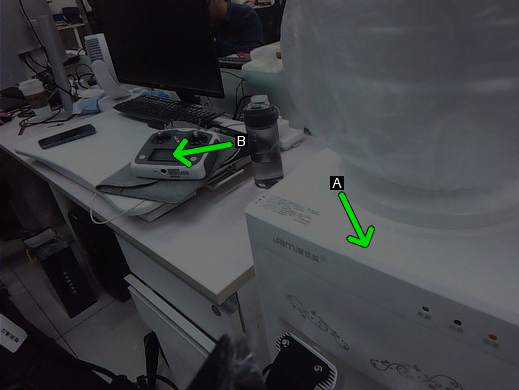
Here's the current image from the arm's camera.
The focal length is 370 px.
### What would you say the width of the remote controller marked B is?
About 7.0 in, judging by the image.

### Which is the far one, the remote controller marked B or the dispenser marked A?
I think the remote controller.

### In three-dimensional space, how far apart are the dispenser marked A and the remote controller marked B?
About 22.1 in apart.

